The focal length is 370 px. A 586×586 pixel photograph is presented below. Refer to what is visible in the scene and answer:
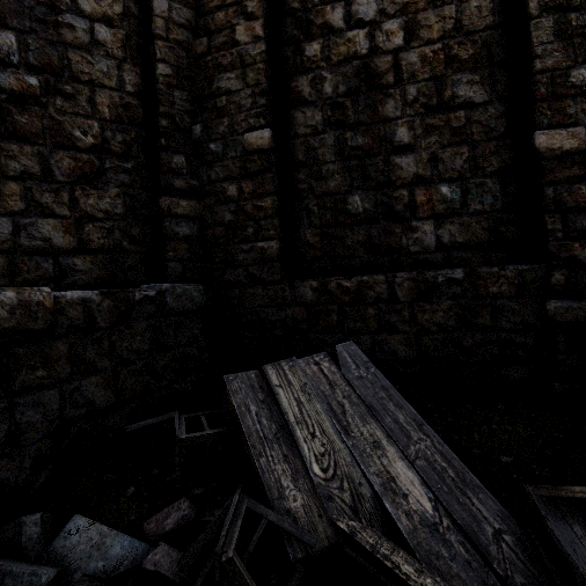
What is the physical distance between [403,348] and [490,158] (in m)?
2.76

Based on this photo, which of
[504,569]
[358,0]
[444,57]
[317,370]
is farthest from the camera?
[358,0]

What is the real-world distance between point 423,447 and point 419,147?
387 centimetres

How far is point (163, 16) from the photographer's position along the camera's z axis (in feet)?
18.2

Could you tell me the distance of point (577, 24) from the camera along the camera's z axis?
395 cm

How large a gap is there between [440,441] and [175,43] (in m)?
6.44

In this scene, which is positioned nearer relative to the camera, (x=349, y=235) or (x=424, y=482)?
(x=424, y=482)

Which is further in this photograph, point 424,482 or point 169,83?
point 169,83

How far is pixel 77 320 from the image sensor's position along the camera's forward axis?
11.8 feet

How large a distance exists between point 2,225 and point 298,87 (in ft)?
14.4

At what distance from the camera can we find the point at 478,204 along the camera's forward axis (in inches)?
186

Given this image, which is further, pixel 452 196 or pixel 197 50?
pixel 197 50

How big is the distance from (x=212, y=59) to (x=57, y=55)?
207 centimetres

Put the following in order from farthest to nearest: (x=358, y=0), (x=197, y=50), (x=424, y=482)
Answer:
(x=197, y=50) → (x=358, y=0) → (x=424, y=482)

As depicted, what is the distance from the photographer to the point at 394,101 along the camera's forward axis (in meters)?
5.04

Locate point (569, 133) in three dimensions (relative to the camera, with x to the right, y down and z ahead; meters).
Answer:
(3.18, -1.83, 3.99)

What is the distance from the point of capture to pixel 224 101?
223 inches

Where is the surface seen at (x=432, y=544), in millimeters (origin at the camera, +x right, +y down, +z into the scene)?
(911, 1619, 2409)

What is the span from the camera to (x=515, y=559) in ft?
7.60

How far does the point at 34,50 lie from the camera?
4.93m

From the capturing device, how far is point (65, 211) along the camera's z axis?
16.9 feet

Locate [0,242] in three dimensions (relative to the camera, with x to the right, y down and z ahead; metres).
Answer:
(-3.59, -0.64, 4.79)

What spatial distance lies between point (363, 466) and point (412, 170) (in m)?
3.88
